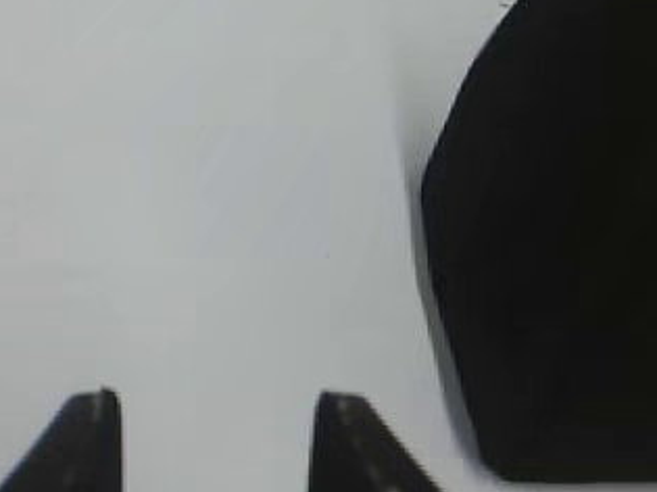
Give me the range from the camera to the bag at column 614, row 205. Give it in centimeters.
roughly 34.5 cm
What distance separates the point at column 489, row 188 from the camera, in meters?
roughly 0.422 m
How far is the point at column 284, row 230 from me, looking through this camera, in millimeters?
roughly 475 mm
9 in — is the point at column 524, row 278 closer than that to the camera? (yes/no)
no
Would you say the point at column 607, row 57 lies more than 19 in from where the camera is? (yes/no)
no
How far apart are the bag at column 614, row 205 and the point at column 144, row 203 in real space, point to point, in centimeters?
roughly 21.9 cm
